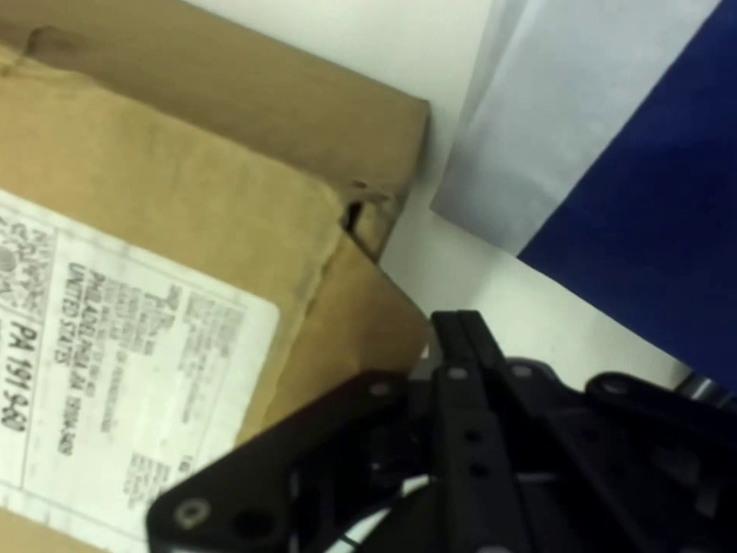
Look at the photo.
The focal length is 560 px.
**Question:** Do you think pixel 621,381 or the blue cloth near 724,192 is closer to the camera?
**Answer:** pixel 621,381

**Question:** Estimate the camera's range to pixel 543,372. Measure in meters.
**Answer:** approx. 0.130 m

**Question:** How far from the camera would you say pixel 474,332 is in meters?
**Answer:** approx. 0.151 m

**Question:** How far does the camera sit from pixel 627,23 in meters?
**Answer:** approx. 0.188 m

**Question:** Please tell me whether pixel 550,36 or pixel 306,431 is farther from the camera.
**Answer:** pixel 550,36

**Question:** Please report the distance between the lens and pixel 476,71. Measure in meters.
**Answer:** approx. 0.203 m

